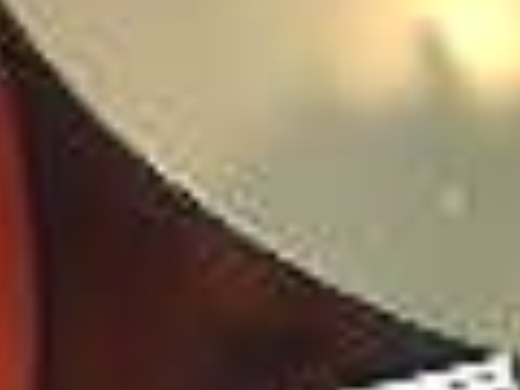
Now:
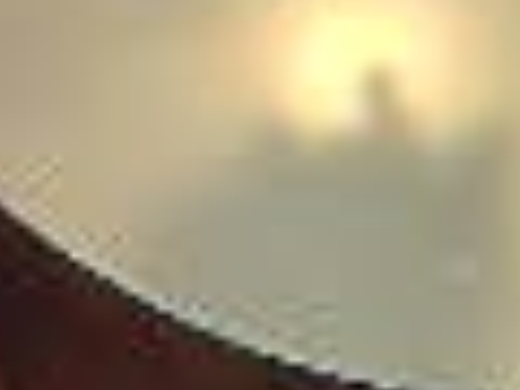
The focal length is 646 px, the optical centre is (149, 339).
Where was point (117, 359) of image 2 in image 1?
[151, 256]
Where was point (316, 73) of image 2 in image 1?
[364, 2]
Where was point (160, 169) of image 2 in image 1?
[202, 61]
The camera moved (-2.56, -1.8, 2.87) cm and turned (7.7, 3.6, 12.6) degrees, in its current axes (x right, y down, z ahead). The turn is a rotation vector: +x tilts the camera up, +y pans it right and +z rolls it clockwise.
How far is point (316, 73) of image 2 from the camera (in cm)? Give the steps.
Match in image 1: (364, 2)
Lens distortion: too large to triangulate
Depth ≈ 28.3 cm
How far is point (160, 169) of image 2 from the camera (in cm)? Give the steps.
Match in image 1: (202, 61)
Lens distortion: too large to triangulate
Depth ≈ 30.9 cm
